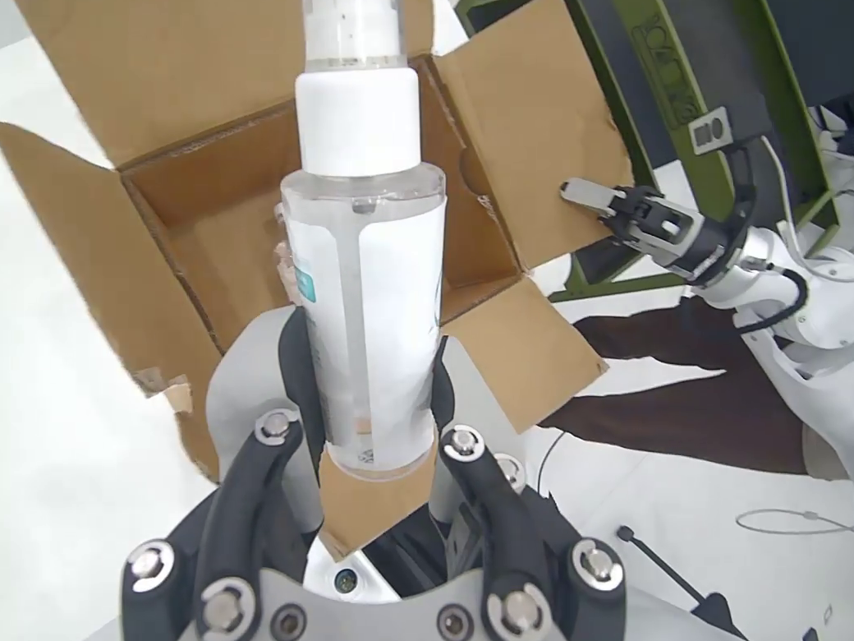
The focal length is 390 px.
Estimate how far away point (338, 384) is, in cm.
11.3
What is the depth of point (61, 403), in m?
0.411
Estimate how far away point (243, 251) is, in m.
0.465
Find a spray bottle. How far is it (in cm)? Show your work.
Pixel: (367, 271)
Edge pixels: (280, 189), (446, 197)
Size in pixels = √((446 − 280)² + (197 − 189)²) = 166 px
Actual size ≈ 3.9 cm
Depth = focal length × actual size ÷ size in pixels = 390 × 3.9 ÷ 166 = 9.2 cm
